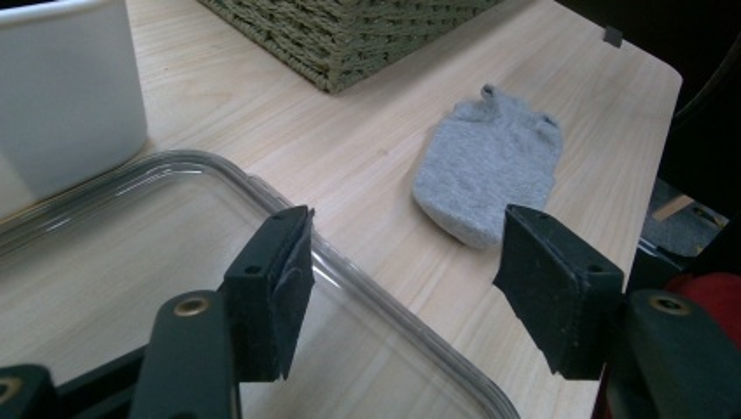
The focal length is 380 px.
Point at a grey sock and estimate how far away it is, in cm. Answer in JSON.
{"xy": [491, 152], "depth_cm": 23.3}
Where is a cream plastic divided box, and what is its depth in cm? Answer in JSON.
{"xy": [72, 119], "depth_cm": 13.4}
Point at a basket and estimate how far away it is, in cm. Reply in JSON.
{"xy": [338, 39], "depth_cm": 20.9}
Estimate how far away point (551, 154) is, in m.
0.25
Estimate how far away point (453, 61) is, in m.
0.30
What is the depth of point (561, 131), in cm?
28.4
